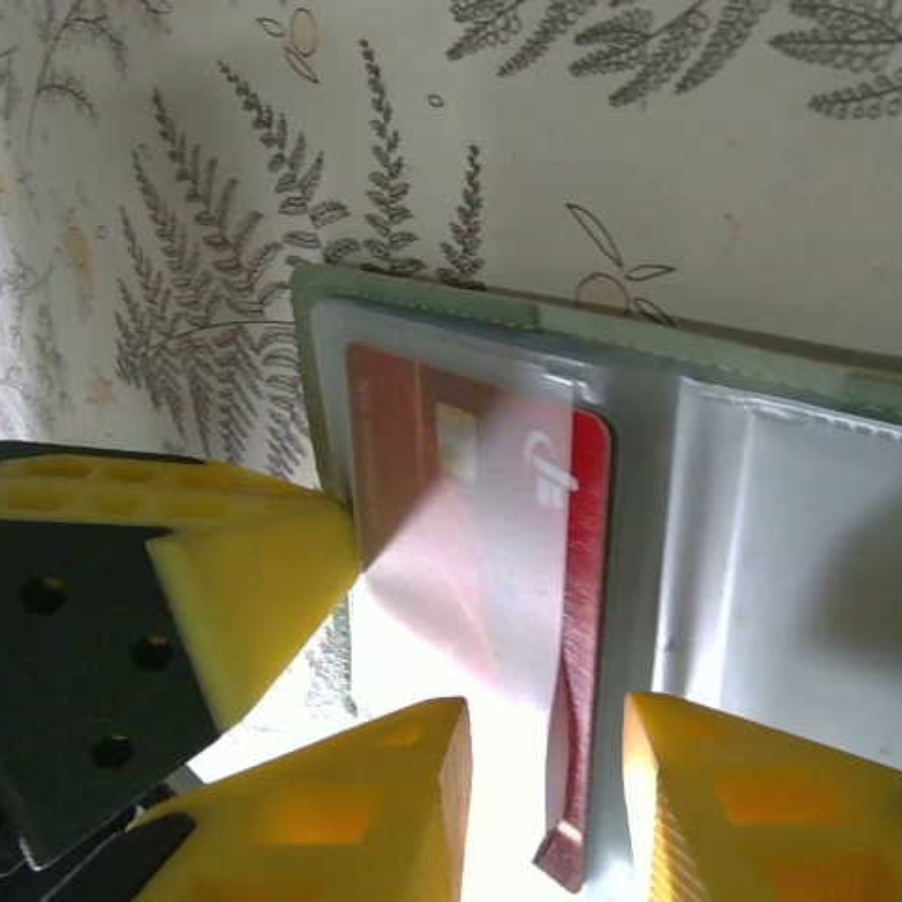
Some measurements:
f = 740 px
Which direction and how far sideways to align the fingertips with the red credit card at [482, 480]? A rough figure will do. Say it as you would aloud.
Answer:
ten millimetres to the left
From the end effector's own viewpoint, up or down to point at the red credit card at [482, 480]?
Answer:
up
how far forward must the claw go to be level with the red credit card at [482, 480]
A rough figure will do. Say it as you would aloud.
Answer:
thirty millimetres
